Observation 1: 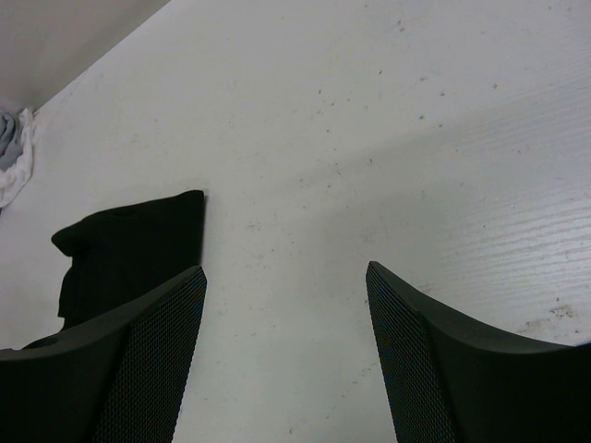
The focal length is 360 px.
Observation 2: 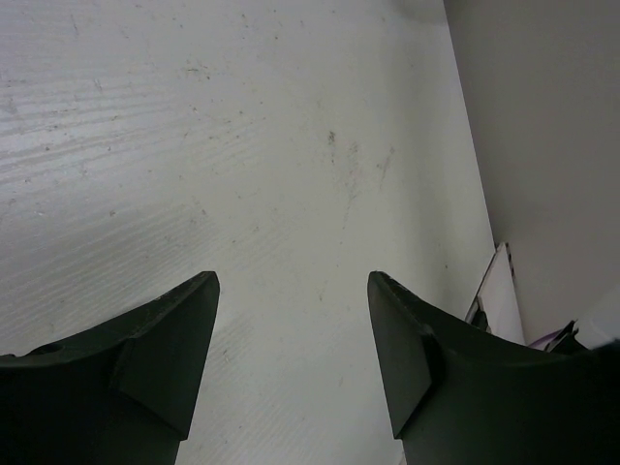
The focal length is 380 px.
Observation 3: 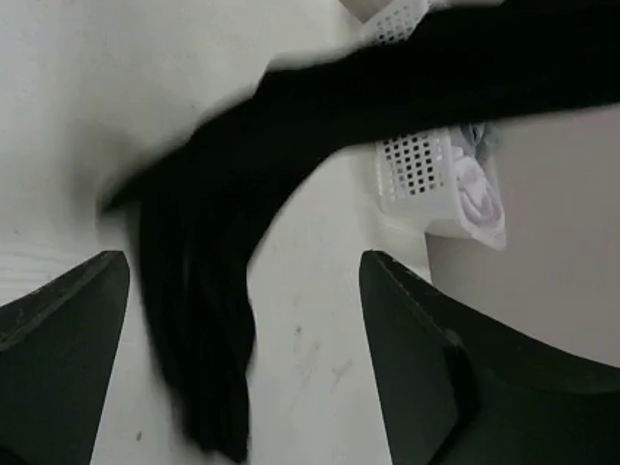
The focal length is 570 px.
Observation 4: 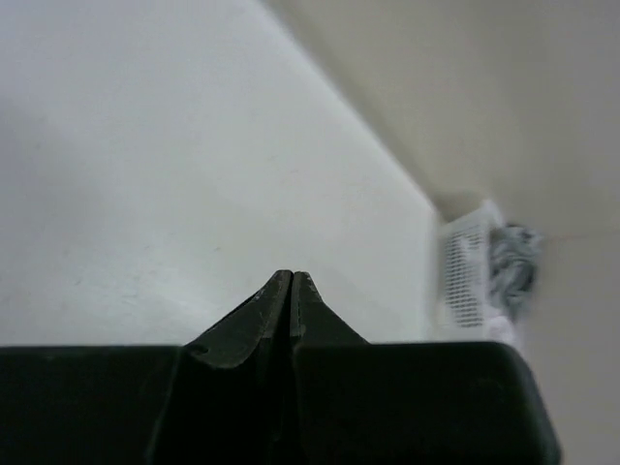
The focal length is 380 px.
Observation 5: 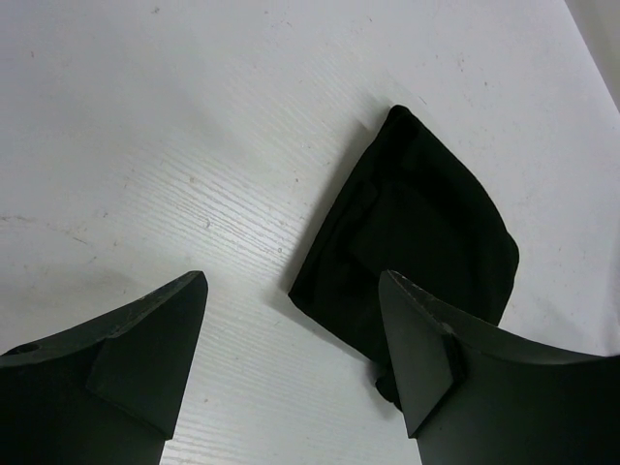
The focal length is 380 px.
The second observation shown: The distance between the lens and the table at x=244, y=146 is 208 mm.
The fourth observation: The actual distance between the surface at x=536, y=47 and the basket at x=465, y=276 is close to 437 mm.
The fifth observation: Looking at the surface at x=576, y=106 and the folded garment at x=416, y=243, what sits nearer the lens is the folded garment at x=416, y=243.
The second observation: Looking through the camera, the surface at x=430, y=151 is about 430 mm away.
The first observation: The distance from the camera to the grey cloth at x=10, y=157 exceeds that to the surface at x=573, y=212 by 477 mm.
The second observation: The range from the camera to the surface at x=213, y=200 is 190 mm.
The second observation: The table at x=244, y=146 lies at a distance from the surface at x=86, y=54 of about 83 mm.
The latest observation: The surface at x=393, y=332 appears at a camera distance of 126 mm.
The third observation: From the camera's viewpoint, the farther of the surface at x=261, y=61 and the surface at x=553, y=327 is the surface at x=553, y=327.
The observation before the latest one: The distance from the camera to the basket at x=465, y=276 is 787 mm.
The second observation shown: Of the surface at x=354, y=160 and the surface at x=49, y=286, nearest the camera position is the surface at x=49, y=286.
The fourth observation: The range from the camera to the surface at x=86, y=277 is 308 mm.
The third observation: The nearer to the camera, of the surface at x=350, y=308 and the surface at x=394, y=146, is the surface at x=350, y=308.
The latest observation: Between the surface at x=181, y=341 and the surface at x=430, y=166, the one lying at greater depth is the surface at x=430, y=166.
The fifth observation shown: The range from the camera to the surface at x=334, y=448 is 264 mm.
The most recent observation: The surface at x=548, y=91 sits 430 mm from the camera.
